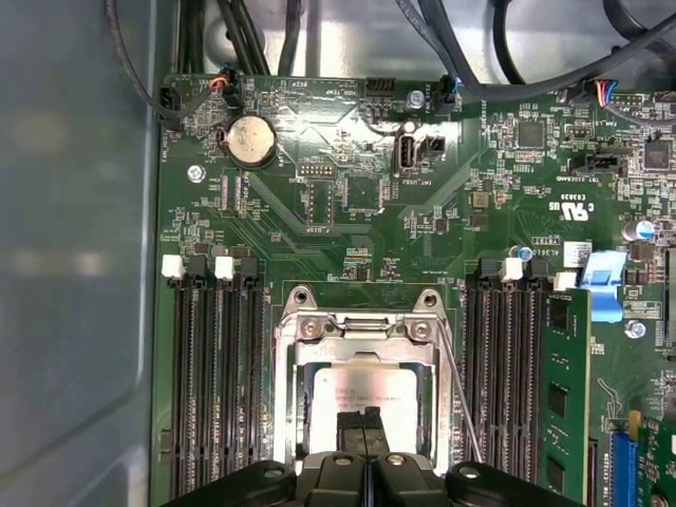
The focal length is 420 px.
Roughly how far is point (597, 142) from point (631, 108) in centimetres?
2.2

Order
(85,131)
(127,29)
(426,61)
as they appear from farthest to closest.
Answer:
(426,61), (127,29), (85,131)

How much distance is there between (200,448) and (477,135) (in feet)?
0.592

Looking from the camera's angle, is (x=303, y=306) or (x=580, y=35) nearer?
(x=303, y=306)

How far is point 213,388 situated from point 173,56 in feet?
0.495

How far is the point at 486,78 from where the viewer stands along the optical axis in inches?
7.82

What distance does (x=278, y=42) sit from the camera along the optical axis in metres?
0.200

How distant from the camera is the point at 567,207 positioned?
18.4 centimetres

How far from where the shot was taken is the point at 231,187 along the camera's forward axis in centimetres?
18.1

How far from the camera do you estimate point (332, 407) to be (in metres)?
0.172

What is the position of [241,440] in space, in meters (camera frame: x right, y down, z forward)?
(-0.040, 0.078, 0.177)

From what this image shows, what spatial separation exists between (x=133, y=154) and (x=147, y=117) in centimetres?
2.0

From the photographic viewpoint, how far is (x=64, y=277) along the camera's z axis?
0.122 meters

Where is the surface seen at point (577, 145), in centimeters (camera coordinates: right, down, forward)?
(10.8, -5.0, 18.5)

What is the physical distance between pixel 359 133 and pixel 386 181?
2.4cm

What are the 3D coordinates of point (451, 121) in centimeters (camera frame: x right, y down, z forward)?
(5.1, -6.0, 18.4)

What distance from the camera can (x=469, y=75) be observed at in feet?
0.518

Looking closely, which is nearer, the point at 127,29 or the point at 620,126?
the point at 127,29

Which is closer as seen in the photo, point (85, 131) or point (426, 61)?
point (85, 131)

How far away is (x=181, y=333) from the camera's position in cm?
17.6

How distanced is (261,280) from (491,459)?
12.5 centimetres

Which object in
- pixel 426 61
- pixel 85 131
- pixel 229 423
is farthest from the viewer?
pixel 426 61

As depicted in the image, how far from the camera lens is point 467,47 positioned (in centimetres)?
19.9
